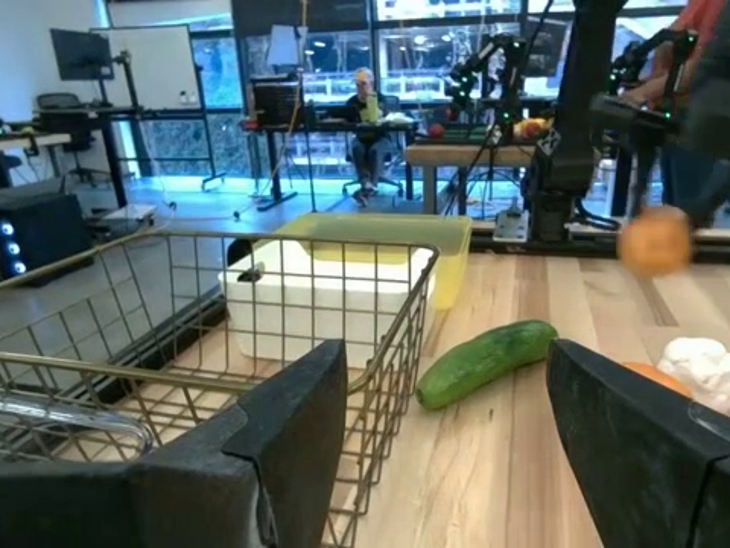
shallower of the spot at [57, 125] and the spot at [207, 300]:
The spot at [207, 300].
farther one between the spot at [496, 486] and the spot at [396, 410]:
The spot at [396, 410].
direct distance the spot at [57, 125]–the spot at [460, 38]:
291 cm.
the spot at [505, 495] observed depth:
30 cm.
